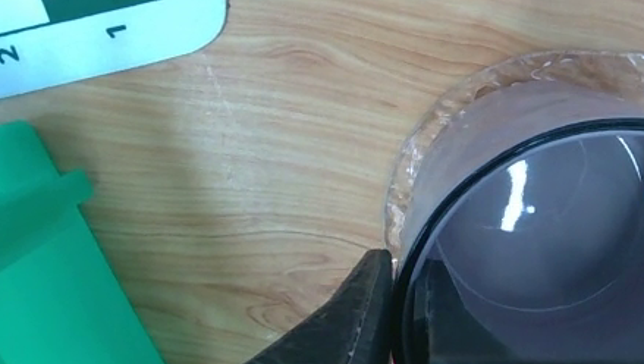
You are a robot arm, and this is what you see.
For this image, is the camera closer to the spot at pixel (135, 47) or not, when compared with the spot at pixel (357, 281)? (yes/no)
No.
In this photo, does the spot at pixel (374, 35) lie less than 0.4 m from the point the shot was taken from? (yes/no)
Yes.
Range to the spot at pixel (34, 25)?
0.217 m.
Quick one: depth of the spot at pixel (433, 107)?
0.205 m.
From the camera, how far is the spot at pixel (43, 37)?
0.218 m.
